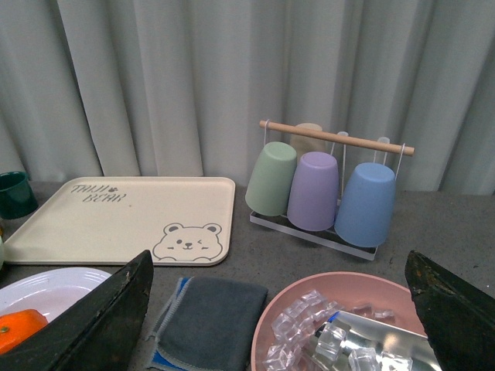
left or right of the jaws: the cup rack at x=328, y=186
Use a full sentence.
From the hand's current position, the cup rack at x=328, y=186 is to the right.
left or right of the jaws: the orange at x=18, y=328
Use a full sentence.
From the hand's current position, the orange at x=18, y=328 is to the left.
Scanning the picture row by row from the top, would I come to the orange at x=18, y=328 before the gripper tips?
No.
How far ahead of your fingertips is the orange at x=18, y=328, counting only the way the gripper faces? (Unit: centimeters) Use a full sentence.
Looking down the gripper's axis, the fingertips are behind the orange at x=18, y=328 by 13.6 cm.
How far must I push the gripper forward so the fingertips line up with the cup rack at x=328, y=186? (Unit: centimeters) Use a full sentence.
Looking down the gripper's axis, the fingertips are behind the cup rack at x=328, y=186 by 31.3 cm.
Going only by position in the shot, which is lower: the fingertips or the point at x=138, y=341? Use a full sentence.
In the shot, the point at x=138, y=341 appears lower than the fingertips.
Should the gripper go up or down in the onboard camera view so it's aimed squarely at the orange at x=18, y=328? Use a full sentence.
Seen from the hand camera, aiming at the orange at x=18, y=328 calls for a shift down.
